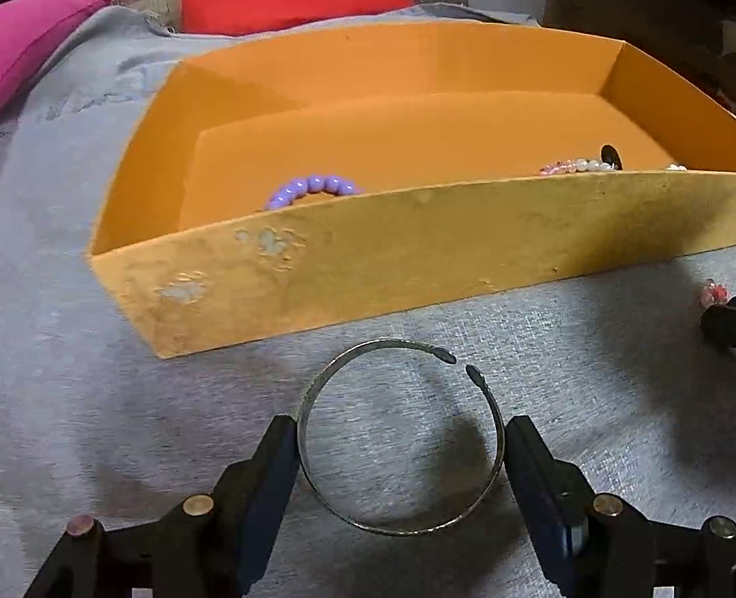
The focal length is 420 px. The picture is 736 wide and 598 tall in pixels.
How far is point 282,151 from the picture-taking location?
0.25 metres

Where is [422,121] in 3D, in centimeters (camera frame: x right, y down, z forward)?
(3.6, -12.2, 26.8)

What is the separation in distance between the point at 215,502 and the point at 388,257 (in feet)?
0.32

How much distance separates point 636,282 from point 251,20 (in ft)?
2.15

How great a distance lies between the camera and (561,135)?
258 mm

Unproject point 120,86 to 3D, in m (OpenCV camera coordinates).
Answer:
(-0.279, -0.237, 0.363)

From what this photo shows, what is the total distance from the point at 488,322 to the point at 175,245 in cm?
12.1

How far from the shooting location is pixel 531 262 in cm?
16.3

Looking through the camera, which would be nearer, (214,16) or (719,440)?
(719,440)

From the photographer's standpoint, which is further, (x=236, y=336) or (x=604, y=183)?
(x=236, y=336)

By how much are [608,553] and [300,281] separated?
0.12 meters

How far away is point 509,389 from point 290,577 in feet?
0.34

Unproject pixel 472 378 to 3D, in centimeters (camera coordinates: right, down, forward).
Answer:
(3.8, 2.9, 14.9)

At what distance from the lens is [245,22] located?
541 millimetres

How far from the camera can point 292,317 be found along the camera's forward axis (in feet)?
0.52

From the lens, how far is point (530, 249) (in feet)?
0.51

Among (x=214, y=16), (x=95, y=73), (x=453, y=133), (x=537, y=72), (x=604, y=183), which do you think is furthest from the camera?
(x=214, y=16)

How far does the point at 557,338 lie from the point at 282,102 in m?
0.25

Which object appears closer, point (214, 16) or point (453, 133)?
point (453, 133)

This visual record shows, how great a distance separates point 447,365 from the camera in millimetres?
155

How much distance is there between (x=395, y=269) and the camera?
0.15 m

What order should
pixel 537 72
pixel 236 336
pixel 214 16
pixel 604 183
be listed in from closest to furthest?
pixel 604 183
pixel 236 336
pixel 537 72
pixel 214 16

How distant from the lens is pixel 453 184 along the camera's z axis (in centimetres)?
12.4
